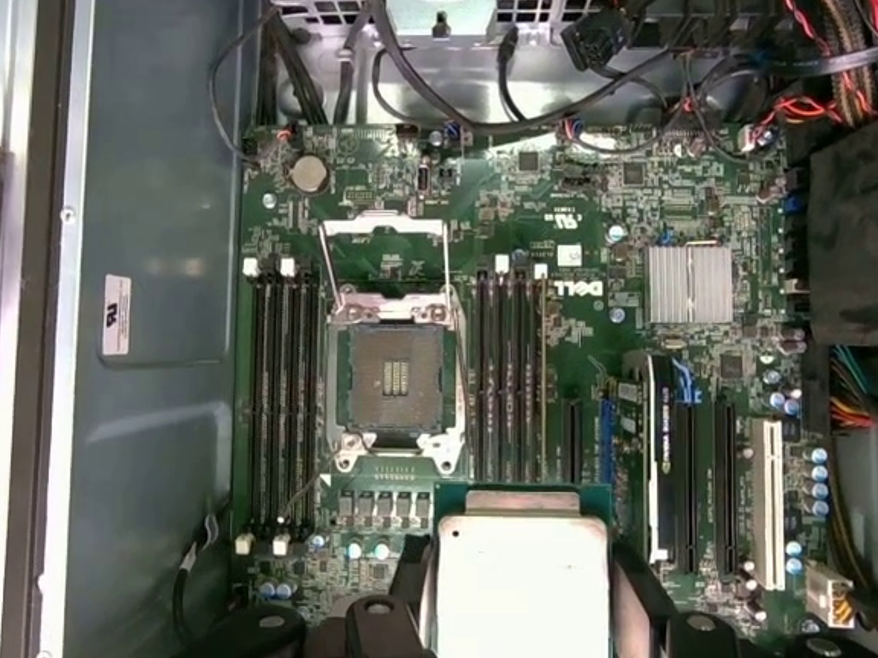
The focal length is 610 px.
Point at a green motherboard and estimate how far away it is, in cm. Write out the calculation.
Location: (534, 311)
Edges: (238, 375), (796, 388)
Span in pixels = sqrt((796 - 238)^2 + (388 - 375)^2) = 558 px
Physical span ≈ 30.4 cm
Distance = focal length * physical span / span in pixels = 610 * 30.4 / 558 = 33.2 cm
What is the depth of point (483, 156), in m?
0.339
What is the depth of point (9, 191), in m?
0.372
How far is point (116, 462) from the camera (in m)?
0.230
